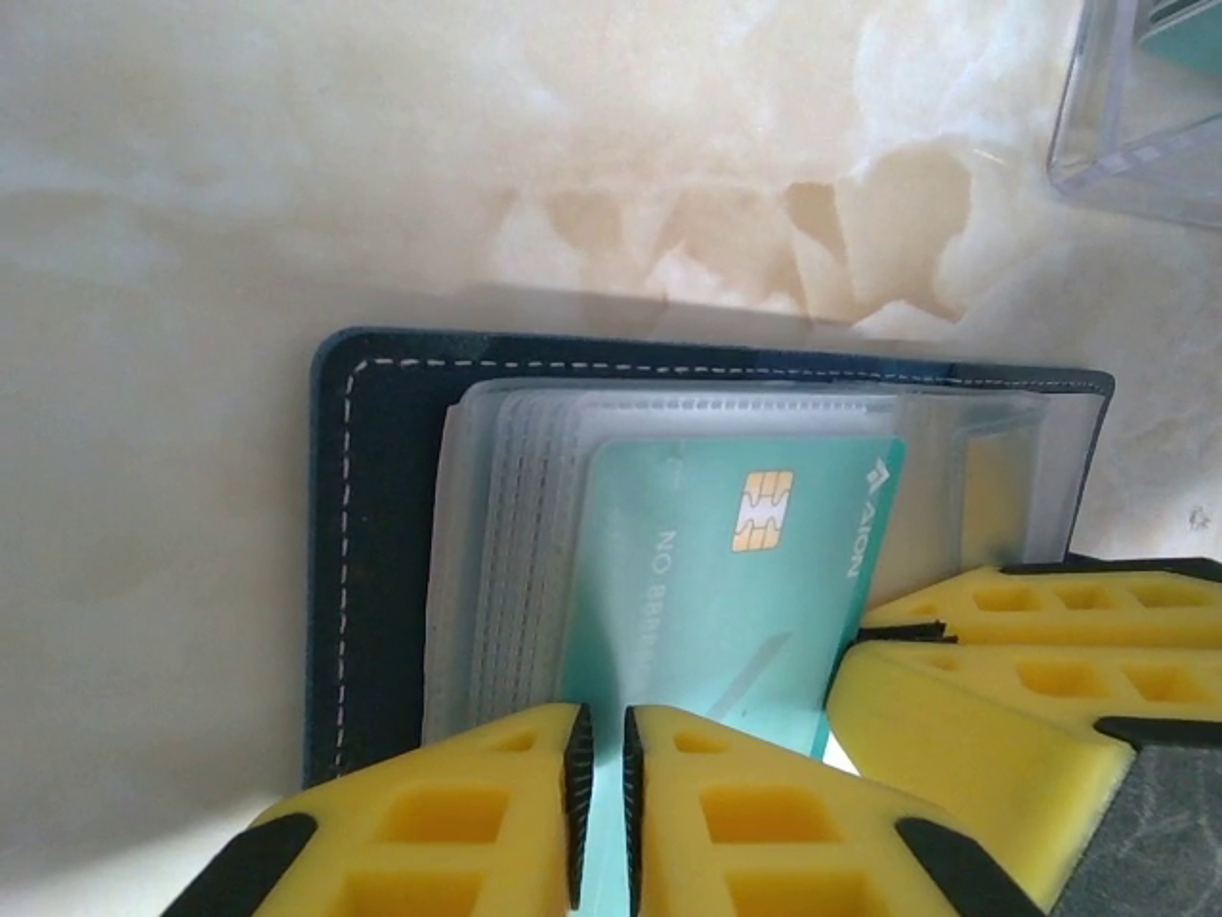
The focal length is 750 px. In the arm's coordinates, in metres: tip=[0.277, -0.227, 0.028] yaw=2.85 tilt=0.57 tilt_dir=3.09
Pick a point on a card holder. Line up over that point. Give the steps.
Card holder: pixel (382, 535)
Where the gripper would land: (601, 735)
Gap right in the picture: about -0.023 m
Gap up in the picture: about 0.029 m
Picture right, in the arm's axes = (cos(yaw), sin(yaw)) = (cos(2.85), sin(2.85)) = (-0.958, 0.287)
Picture up, in the arm's axes = (-sin(yaw), cos(yaw)) = (-0.287, -0.958)
Move = gap right * picture right + gap up * picture up = -0.023 * (-0.958, 0.287) + 0.029 * (-0.287, -0.958) = (0.014, -0.034) m
Target = tip + move = (0.277, -0.227) + (0.014, -0.034) = (0.291, -0.261) m
Distance to move = sqrt(0.014^2 + (-0.034)^2) = 0.037 m
Lined up to begin with (within 0.02 m)? 0.037 >= 0.02, so no
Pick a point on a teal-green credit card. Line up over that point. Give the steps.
Teal-green credit card: pixel (707, 574)
Where the gripper would land: (601, 735)
Gap right in the picture: about 0.015 m
Gap up in the picture: about 0.019 m
Picture right, in the arm's axes = (cos(yaw), sin(yaw)) = (cos(2.85), sin(2.85)) = (-0.958, 0.287)
Picture up, in the arm's axes = (-sin(yaw), cos(yaw)) = (-0.287, -0.958)
Move = gap right * picture right + gap up * picture up = 0.015 * (-0.958, 0.287) + 0.019 * (-0.287, -0.958) = (-0.020, -0.014) m
Target = tip + move = (0.277, -0.227) + (-0.020, -0.014) = (0.257, -0.241) m
Distance to move = sqrt((-0.020)^2 + (-0.014)^2) = 0.024 m
Lined up to begin with (within 0.02 m)? 0.024 >= 0.02, so no
